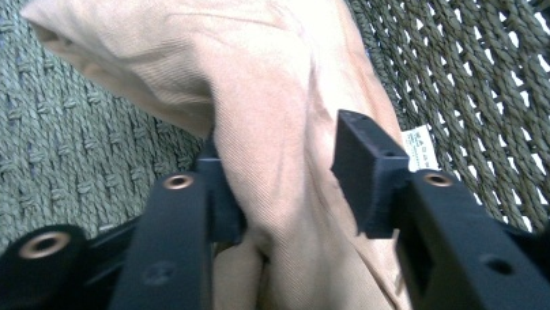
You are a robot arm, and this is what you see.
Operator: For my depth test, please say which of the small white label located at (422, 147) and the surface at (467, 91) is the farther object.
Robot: small white label located at (422, 147)
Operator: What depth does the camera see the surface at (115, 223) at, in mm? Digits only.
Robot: 153
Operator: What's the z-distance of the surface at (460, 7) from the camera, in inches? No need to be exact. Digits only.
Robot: 5
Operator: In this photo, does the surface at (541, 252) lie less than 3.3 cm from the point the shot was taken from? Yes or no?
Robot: no
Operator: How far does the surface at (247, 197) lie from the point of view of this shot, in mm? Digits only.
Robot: 84
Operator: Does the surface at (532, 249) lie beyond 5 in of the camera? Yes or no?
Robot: no
